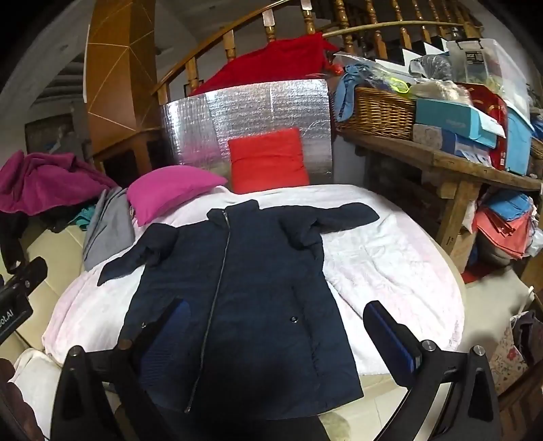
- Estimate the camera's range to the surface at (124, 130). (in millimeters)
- approximately 782 mm
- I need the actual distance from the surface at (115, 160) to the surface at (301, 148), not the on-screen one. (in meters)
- approximately 1.094 m
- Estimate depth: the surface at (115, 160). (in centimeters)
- approximately 86.6 cm
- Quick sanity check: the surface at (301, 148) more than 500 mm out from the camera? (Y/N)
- Y
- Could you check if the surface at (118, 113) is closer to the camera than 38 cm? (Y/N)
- N
